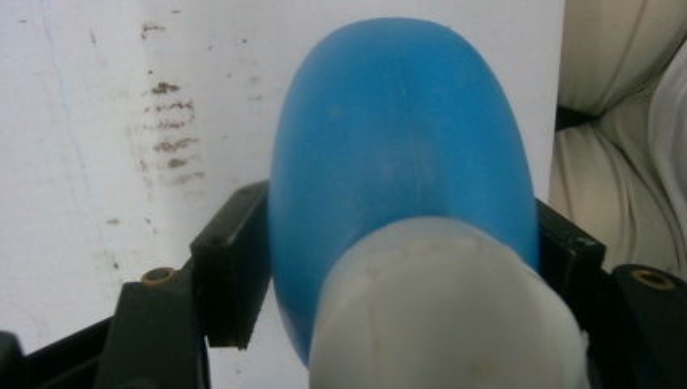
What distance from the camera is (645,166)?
13.39 inches

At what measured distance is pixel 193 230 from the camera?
0.232m

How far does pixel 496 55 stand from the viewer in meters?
0.208

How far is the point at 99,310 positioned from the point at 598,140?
48.3 centimetres

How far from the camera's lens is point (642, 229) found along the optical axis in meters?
0.343

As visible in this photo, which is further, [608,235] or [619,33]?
[608,235]

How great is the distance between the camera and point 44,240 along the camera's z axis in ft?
0.764

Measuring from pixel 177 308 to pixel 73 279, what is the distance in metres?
0.239

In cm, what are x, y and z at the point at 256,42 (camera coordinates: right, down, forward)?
(-5.1, -8.9, 20.5)

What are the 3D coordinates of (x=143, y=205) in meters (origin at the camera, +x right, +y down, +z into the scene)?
(-0.130, 0.007, 0.227)

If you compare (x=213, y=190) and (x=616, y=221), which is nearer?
(x=213, y=190)

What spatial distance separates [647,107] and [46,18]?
0.477 m

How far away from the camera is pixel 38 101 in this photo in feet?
0.693

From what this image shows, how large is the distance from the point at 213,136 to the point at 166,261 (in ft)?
0.303

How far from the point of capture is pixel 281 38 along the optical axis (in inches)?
8.04

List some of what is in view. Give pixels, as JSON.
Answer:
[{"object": "white cap", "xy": [443, 312]}]

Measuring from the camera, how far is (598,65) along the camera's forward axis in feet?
1.085

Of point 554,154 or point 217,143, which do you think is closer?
point 217,143
